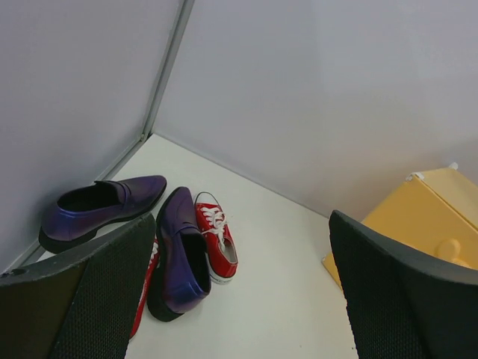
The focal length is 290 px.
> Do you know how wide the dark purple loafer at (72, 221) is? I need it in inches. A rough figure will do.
That'd be about 3 inches.
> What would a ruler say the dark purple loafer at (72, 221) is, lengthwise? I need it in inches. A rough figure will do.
Looks like 12 inches.
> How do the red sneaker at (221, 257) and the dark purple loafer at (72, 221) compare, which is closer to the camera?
It's the dark purple loafer.
